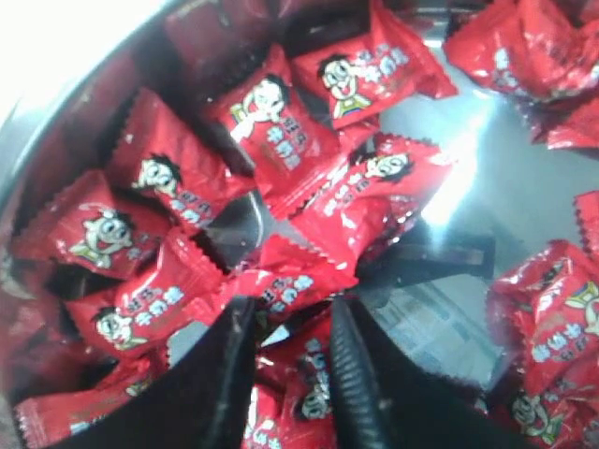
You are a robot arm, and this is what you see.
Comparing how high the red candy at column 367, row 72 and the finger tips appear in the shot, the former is higher.
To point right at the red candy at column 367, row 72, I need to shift 2 centimeters right and 6 centimeters up.
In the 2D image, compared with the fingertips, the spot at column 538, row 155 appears higher.
